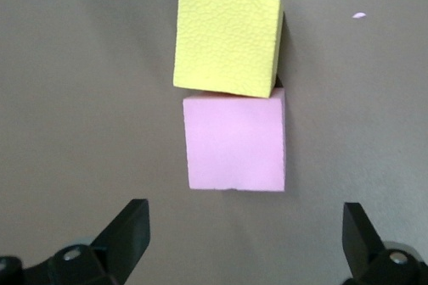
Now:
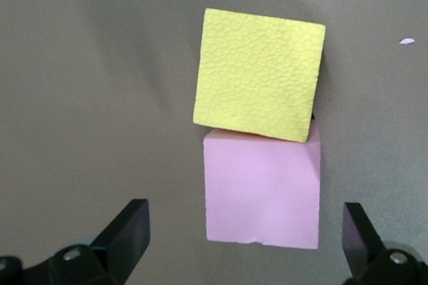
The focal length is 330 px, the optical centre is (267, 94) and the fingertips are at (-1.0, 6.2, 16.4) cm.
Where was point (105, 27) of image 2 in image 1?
[96, 14]
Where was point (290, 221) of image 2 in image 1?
[259, 168]
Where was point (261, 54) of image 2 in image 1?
[228, 24]
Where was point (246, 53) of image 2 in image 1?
[215, 24]
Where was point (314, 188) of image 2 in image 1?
[278, 137]
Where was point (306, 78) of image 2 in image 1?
[265, 43]
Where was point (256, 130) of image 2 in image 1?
[226, 89]
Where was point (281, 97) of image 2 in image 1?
[246, 59]
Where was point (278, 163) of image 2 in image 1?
[247, 117]
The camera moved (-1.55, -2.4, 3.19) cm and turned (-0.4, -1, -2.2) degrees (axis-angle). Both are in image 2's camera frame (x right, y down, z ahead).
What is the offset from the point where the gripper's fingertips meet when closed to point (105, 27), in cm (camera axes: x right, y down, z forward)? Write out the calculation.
Match in image 1: (96, 14)
Lens distortion: small
With the camera's turn undone = (96, 14) rotated by (0.4, 1, 2.2) degrees = (106, 6)
Shift in y = 6 − 27 = -21 px
Pixels from centre = 6 − 94 = -88 px
Depth = (focal length × move down − pixels from centre × move ahead) ÷ shift = (330 × (-2.4) − (-88) × 3.19) ÷ (-21) = (-792 − (-280.72)) ÷ (-21) = -511.28 ÷ (-21) = 24.3 cm
Right of the camera = (x − centre x) × depth ÷ focal length = (105 − 267) × 24.3 ÷ 330 = -11.9 cm
Down from the camera = (y − centre y) × depth ÷ focal length = (27 − 94) × 24.3 ÷ 330 = -4.9 cm
Offset = (right, down, depth) − fingertips = (-11.9, -4.9, 24.3) − (-1.0, 6.2, 16.4) = (-10.9, -11.1, 7.9) cm
Between the fingers? no
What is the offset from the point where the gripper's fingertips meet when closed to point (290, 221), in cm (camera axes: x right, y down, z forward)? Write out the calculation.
Match in image 1: (259, 168)
Lens distortion: small
With the camera's turn undone = (259, 168) rotated by (0.4, 1, 2.2) degrees = (262, 165)
Shift in y = 165 − 221 = -56 px
Pixels from centre = 165 − 94 = 71 px
Depth = (focal length × move down − pixels from centre × move ahead) ÷ shift = (330 × (-2.4) − 71 × 3.19) ÷ (-56) = (-792 − 226.49) ÷ (-56) = -1018.49 ÷ (-56) = 18.2 cm
Right of the camera = (x − centre x) × depth ÷ focal length = (290 − 267) × 18.2 ÷ 330 = 1.3 cm
Down from the camera = (y − centre y) × depth ÷ focal length = (221 − 94) × 18.2 ÷ 330 = 7.0 cm
Offset = (right, down, depth) − fingertips = (1.3, 7.0, 18.2) − (-1.0, 6.2, 16.4) = (2.3, 0.8, 1.8) cm
Between the fingers? no
